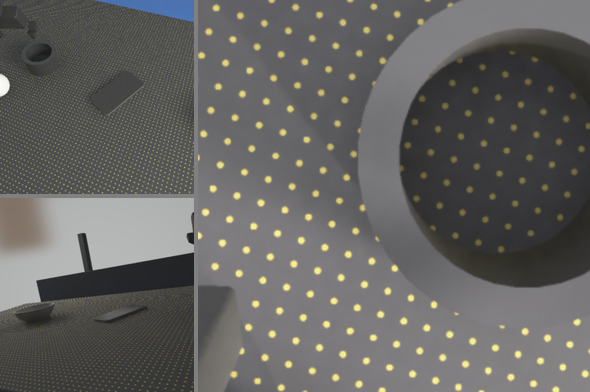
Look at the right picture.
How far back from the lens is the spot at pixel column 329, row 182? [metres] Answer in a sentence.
The spot at pixel column 329, row 182 sits 0.217 metres from the camera.
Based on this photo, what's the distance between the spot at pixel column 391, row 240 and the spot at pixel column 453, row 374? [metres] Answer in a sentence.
The distance separating the spot at pixel column 391, row 240 and the spot at pixel column 453, row 374 is roughly 0.080 metres.
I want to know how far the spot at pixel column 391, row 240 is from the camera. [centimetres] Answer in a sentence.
The spot at pixel column 391, row 240 sits 17.1 centimetres from the camera.
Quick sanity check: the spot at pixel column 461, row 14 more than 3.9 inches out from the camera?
yes
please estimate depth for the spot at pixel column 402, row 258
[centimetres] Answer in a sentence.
The spot at pixel column 402, row 258 appears at a camera distance of 17.2 centimetres.
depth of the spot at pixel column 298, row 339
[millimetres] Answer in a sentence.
The spot at pixel column 298, row 339 sits 224 millimetres from the camera.
